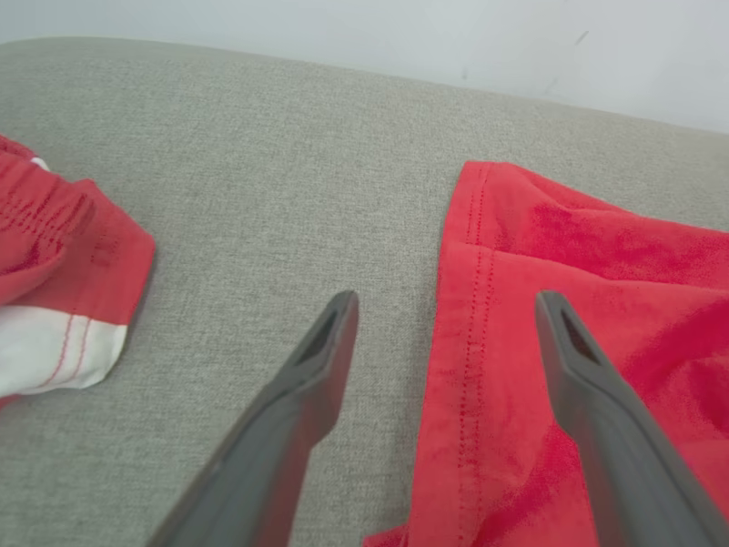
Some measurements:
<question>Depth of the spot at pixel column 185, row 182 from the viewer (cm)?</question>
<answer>That's 22.3 centimeters.</answer>
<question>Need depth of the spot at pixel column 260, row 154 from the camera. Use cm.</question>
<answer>Depth: 24.0 centimeters.</answer>
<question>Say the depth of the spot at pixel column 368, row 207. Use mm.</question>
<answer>I'd say 217 millimeters.</answer>
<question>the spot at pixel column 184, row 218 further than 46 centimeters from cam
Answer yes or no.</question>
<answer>no</answer>
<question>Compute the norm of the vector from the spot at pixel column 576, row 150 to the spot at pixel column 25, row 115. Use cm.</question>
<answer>About 31.4 centimeters.</answer>
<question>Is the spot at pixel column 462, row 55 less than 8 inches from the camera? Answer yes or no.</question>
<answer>no</answer>
